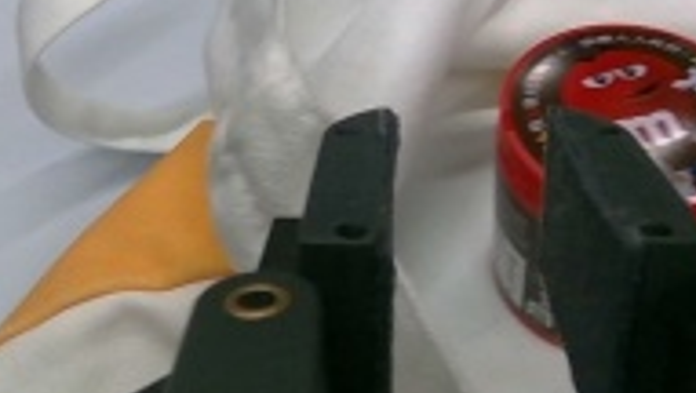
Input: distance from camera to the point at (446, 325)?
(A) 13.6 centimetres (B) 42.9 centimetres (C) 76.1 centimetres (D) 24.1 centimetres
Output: D
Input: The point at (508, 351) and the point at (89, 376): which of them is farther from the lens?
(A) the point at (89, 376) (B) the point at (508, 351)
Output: B
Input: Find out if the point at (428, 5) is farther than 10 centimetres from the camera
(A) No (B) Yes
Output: B
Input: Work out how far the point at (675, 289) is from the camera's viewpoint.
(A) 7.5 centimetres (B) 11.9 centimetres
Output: A
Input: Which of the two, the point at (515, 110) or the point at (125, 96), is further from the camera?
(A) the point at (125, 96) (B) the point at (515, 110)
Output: A
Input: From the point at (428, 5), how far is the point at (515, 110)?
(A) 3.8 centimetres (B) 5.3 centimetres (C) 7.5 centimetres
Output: B
